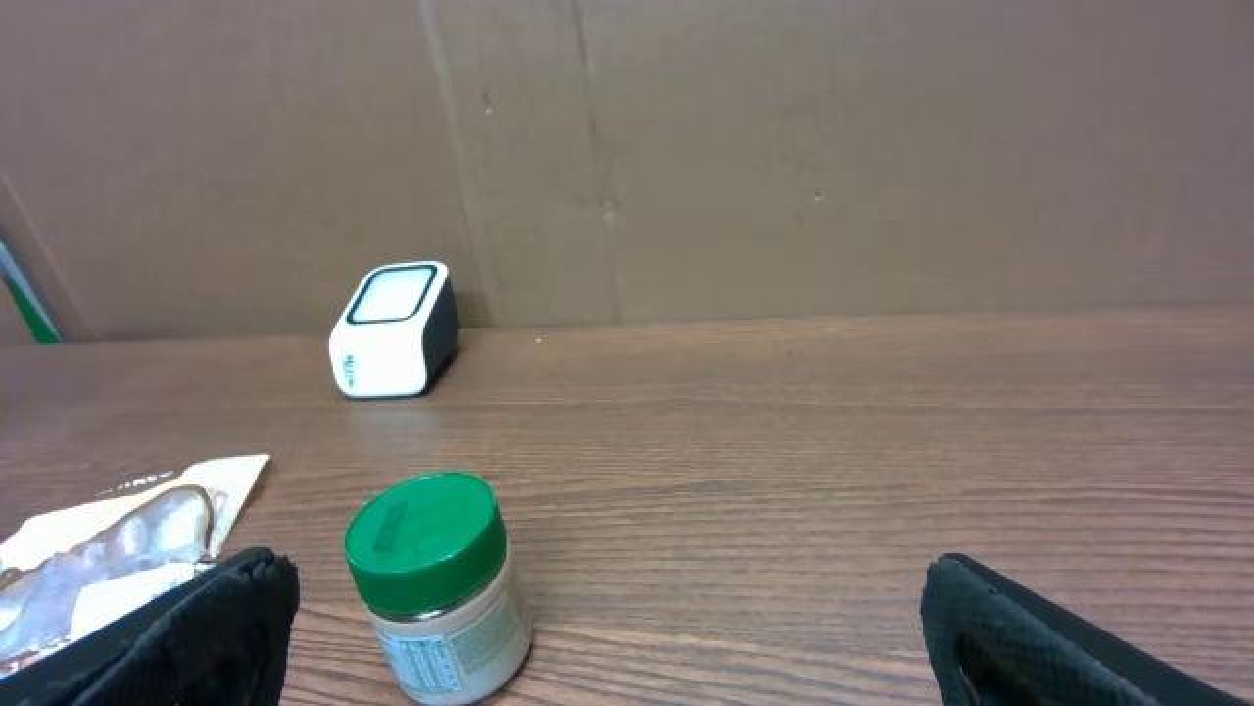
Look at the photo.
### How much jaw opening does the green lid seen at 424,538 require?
2.4 in

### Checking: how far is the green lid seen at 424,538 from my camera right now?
10.4 in

